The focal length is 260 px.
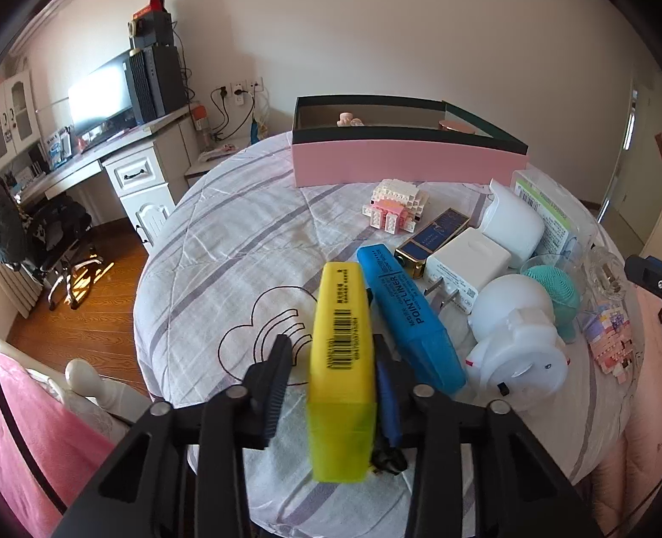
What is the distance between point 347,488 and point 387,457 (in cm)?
2.2

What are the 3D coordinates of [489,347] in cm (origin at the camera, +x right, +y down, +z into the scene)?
(6.3, 3.1, 8.7)

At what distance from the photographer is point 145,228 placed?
1.01 meters

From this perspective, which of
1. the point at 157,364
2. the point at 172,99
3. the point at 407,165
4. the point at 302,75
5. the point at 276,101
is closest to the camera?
the point at 157,364

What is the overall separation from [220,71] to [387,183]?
1.40 metres

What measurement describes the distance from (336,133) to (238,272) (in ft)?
0.50

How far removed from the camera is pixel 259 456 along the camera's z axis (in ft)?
0.29

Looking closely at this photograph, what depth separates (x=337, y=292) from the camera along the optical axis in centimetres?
12.0

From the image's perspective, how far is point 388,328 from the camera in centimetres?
12.8

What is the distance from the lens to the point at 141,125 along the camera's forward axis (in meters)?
0.83

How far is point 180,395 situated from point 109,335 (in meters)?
1.30

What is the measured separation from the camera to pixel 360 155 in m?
0.23

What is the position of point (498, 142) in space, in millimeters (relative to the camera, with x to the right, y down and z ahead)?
(190, -144, 226)

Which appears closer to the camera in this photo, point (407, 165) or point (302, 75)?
point (407, 165)

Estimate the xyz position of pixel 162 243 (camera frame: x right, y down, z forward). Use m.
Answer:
(-0.147, -0.023, 0.193)

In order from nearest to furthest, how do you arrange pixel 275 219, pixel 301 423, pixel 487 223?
pixel 301 423 → pixel 487 223 → pixel 275 219

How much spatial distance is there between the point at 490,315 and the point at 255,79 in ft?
4.83

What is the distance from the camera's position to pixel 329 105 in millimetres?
386

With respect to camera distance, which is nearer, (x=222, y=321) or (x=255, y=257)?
(x=222, y=321)

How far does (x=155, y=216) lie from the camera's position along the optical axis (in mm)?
976

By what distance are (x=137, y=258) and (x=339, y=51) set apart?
1635 millimetres

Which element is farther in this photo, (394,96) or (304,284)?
(394,96)

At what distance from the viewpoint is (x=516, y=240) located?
14.9cm
